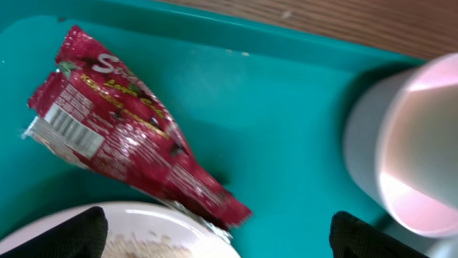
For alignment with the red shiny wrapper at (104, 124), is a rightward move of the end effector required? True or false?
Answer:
False
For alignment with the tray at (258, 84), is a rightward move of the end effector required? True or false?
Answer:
True
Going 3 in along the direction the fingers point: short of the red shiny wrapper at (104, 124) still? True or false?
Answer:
False
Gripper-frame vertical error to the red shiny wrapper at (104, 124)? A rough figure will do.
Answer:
It's 2 cm up in the gripper's frame.
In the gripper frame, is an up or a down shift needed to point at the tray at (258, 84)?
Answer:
Move up.
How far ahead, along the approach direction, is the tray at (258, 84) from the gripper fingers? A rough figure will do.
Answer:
About 10 cm, forward only.
